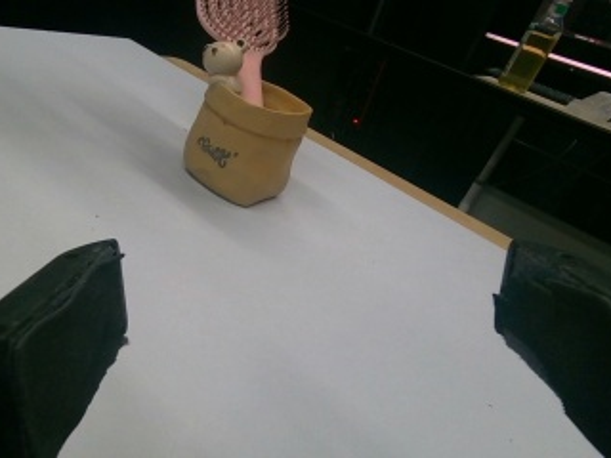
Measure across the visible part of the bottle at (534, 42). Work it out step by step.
Actual size ≈ 7.7 cm
Endpoints: (523, 36), (549, 51)
Size in the image = √((549 - 523)² + (51 - 36)²) = 30 px
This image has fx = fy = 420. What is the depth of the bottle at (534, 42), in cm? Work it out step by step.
Depth = focal length × actual size / size in the image = 420 × 7.7 / 30 = 107.8 cm
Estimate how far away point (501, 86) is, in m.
1.071
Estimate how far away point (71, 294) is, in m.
0.067
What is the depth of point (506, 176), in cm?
154.9
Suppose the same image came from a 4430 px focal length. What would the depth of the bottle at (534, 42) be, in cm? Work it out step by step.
Depth = focal length × actual size / size in the image = 4430 × 7.7 / 30 = 1137.0 cm
